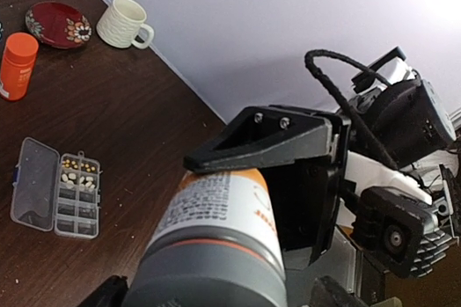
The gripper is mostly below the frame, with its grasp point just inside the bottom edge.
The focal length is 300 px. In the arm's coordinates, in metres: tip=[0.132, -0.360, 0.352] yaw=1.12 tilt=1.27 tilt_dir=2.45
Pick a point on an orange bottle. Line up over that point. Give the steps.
Orange bottle: pixel (21, 46)
Going straight down, the gripper lands at: (221, 294)
Error right in the image ≈ -0.198 m
Error up in the image ≈ 0.314 m
Image right, in the arm's axes = (cos(yaw), sin(yaw)) = (cos(1.12), sin(1.12)) = (0.436, 0.900)
Image up, in the arm's axes = (-sin(yaw), cos(yaw)) = (-0.900, 0.436)
Move = error right · image right + error up · image up = -0.198 · (0.436, 0.900) + 0.314 · (-0.900, 0.436) = (-0.369, -0.041) m
Goal = tip + move = (0.132, -0.360) + (-0.369, -0.041) = (-0.237, -0.401) m
Distance to move = √((-0.369)² + (-0.041)²) = 0.371 m
Lined up to begin with (within 0.02 m)? 0.371 ≥ 0.02, so no
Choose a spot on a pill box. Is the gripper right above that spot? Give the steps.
Pill box: pixel (47, 202)
Going straight down, the gripper lands at: (221, 294)
Error right in the image ≈ -0.059 m
Error up in the image ≈ 0.164 m
Image right, in the arm's axes = (cos(yaw), sin(yaw)) = (cos(1.12), sin(1.12)) = (0.436, 0.900)
Image up, in the arm's axes = (-sin(yaw), cos(yaw)) = (-0.900, 0.436)
Move = error right · image right + error up · image up = -0.059 · (0.436, 0.900) + 0.164 · (-0.900, 0.436) = (-0.173, 0.018) m
Goal = tip + move = (0.132, -0.360) + (-0.173, 0.018) = (-0.041, -0.342) m
Distance to move = √((-0.173)² + 0.018²) = 0.174 m
Lined up (within 0.02 m)? 0.174 ≥ 0.02, so no
